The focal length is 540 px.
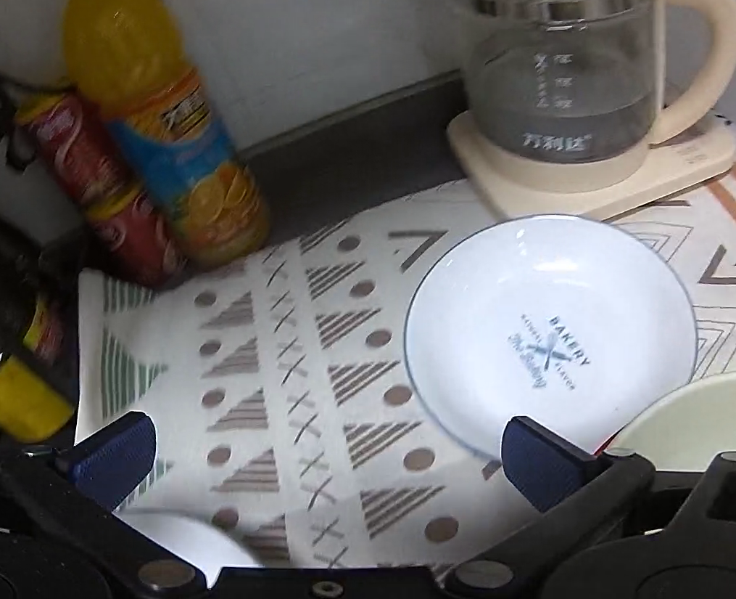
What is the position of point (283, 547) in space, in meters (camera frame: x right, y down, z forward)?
(-0.046, 0.139, 0.277)

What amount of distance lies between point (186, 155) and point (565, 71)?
25.6 cm

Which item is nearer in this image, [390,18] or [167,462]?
[167,462]

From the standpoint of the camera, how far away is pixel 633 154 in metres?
0.339

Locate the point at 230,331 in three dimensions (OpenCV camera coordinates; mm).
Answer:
(-101, 24, 392)

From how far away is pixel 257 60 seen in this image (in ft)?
1.342

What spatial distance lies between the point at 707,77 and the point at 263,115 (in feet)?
1.193

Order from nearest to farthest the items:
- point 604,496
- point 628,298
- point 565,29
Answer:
point 604,496, point 565,29, point 628,298

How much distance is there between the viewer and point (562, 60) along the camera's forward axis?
10.99 inches

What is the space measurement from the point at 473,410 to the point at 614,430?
0.083m

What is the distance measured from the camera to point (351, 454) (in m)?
0.308

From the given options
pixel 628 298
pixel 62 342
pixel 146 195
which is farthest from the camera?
pixel 146 195

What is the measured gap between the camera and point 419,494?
28.1 centimetres

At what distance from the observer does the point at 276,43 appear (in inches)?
15.87

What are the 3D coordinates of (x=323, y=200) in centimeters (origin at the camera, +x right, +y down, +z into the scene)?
(-3.7, -8.3, 44.6)

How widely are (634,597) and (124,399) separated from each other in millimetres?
384

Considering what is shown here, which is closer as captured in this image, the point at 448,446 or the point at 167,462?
the point at 448,446

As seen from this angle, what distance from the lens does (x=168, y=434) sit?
1.137 ft

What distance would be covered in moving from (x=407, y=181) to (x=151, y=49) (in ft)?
0.747

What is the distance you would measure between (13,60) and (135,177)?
0.145m

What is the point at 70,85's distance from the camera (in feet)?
1.065

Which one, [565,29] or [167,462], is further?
[167,462]

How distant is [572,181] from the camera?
1.142ft
